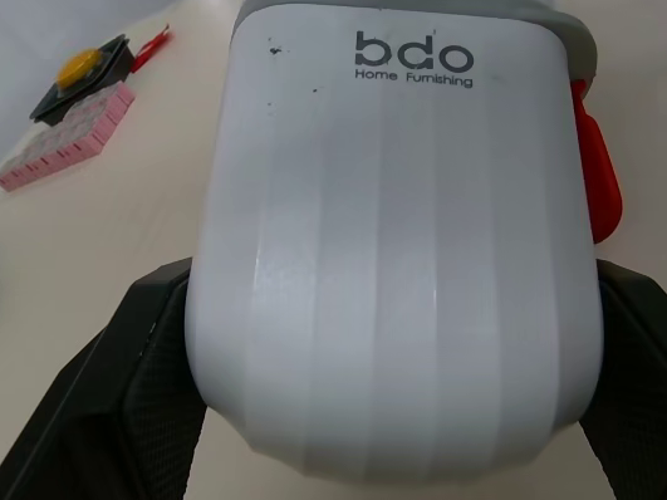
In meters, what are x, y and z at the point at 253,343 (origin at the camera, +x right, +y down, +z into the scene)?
(-0.010, 0.012, 0.064)

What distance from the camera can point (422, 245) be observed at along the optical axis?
6.6 centimetres

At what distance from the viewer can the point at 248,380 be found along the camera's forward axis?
0.064m

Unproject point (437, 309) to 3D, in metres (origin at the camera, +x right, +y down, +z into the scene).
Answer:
(0.013, 0.008, 0.063)

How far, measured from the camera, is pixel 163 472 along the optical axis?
0.070 m

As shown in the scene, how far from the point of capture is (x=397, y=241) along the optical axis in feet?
0.216

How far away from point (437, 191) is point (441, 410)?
0.029 meters

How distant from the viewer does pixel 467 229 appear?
0.066 metres

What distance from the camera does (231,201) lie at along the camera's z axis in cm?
7.2

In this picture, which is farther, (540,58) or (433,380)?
(540,58)

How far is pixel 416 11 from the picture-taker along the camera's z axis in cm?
8.2

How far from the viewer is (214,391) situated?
0.068m

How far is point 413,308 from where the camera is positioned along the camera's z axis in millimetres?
63

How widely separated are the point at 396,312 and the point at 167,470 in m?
0.040

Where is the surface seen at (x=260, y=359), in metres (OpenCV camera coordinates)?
(-0.009, 0.014, 0.064)

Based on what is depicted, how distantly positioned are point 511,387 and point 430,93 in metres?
0.045

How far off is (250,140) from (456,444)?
2.04 inches

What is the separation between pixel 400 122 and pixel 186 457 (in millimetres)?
62

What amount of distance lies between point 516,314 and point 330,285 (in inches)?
0.96
